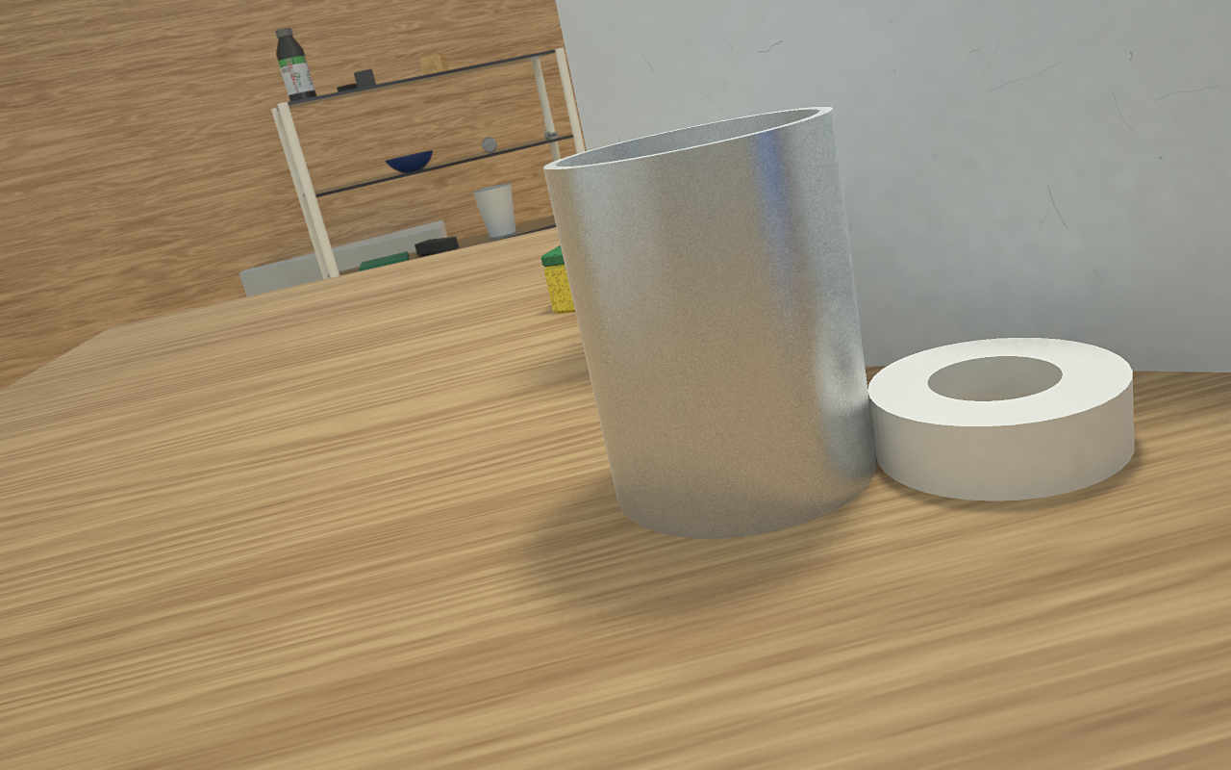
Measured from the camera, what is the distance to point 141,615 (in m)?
0.248

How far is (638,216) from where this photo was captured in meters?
0.201

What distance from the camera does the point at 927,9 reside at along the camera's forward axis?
26.4 centimetres

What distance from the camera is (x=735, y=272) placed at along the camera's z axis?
0.661 ft

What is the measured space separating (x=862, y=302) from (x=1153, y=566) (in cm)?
14.6

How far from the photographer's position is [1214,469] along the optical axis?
0.208 m

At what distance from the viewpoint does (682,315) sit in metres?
0.206

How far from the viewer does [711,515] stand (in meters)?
0.222

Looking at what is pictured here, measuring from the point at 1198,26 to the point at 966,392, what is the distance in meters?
0.107

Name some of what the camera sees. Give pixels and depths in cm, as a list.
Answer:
- mug [720, 321]: 20.5 cm

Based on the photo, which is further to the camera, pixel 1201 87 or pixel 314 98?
pixel 314 98

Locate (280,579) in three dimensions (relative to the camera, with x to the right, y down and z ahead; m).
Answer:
(-0.092, 0.053, 0.252)

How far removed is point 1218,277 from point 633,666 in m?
0.191

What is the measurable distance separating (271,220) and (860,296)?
2414mm

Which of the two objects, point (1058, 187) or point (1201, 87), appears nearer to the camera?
point (1201, 87)

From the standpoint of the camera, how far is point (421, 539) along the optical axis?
0.258 m

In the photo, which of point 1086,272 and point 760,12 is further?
point 760,12

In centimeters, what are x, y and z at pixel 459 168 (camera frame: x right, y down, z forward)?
(-45.0, -62.1, 264.0)
